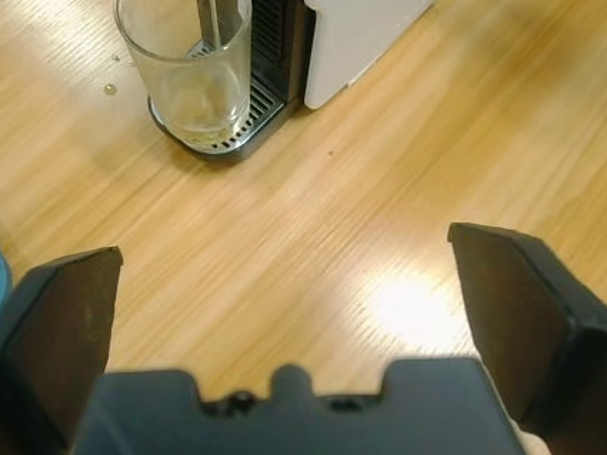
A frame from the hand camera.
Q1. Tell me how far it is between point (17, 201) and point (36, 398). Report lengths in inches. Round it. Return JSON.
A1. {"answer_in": 11}

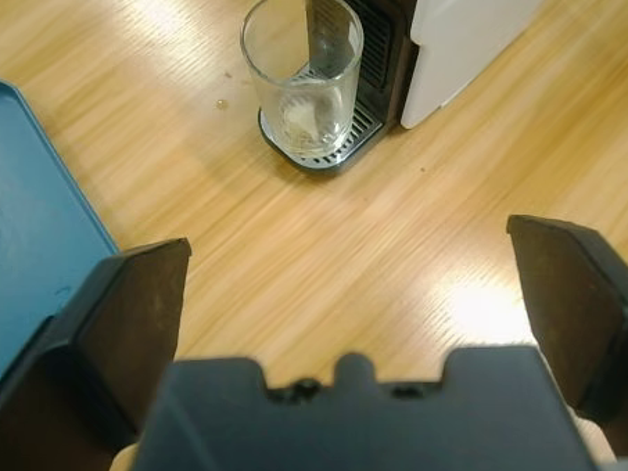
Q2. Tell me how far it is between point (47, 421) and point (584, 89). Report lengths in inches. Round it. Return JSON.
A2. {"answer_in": 18}

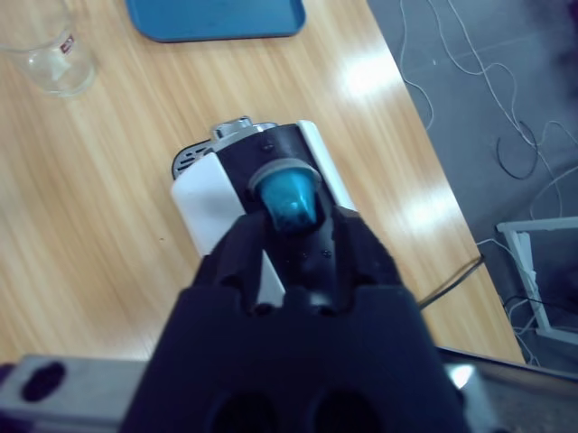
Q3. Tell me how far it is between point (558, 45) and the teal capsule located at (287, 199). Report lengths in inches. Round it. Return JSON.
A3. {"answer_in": 125}

